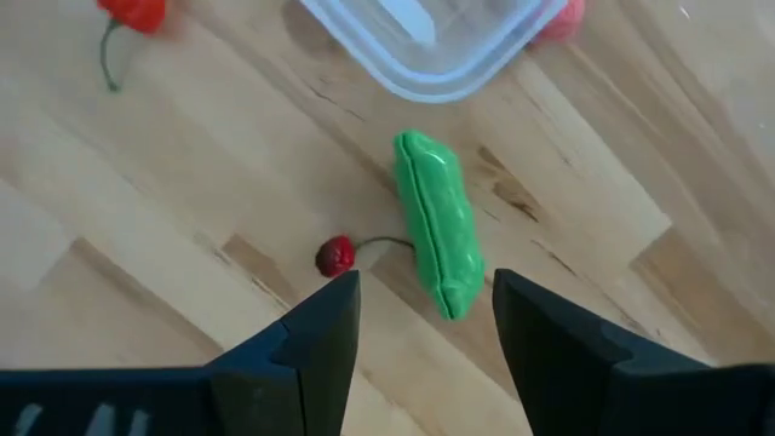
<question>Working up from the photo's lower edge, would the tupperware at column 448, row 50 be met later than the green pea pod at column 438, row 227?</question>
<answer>yes</answer>
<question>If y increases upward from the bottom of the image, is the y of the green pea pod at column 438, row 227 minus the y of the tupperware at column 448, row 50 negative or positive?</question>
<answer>negative</answer>
